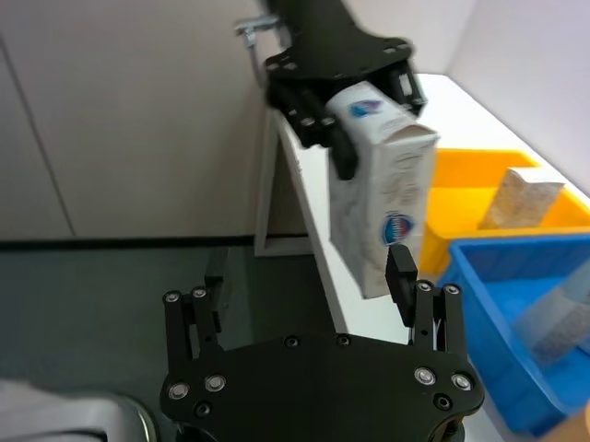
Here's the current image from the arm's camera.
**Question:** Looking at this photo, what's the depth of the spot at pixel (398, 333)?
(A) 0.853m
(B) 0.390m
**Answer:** B

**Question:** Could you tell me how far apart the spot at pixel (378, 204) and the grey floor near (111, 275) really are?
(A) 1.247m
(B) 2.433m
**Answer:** A

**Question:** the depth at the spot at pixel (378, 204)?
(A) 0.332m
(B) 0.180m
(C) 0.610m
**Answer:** B

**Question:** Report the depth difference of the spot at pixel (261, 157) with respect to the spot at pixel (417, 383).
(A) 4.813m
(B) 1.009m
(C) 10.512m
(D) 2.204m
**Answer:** B

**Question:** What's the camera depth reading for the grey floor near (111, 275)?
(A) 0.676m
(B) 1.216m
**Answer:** B

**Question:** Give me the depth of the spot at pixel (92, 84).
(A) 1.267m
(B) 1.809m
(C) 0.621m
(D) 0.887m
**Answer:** D

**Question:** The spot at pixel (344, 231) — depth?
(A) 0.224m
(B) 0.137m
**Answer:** A

